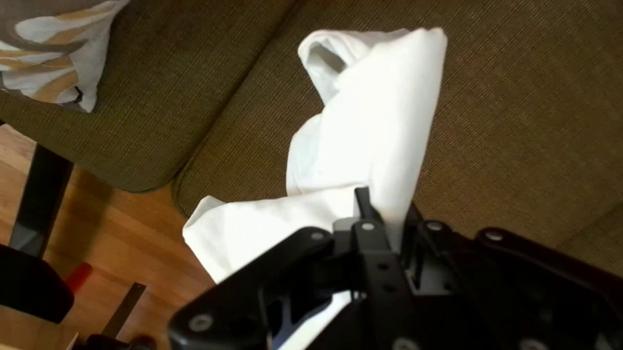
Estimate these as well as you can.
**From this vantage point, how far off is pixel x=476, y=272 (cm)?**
10 cm

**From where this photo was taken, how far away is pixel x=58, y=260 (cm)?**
110 cm

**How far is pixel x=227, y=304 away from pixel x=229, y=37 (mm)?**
386 mm

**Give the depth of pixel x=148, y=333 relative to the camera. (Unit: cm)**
126 cm

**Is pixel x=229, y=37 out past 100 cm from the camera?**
no

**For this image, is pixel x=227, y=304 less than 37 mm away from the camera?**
no

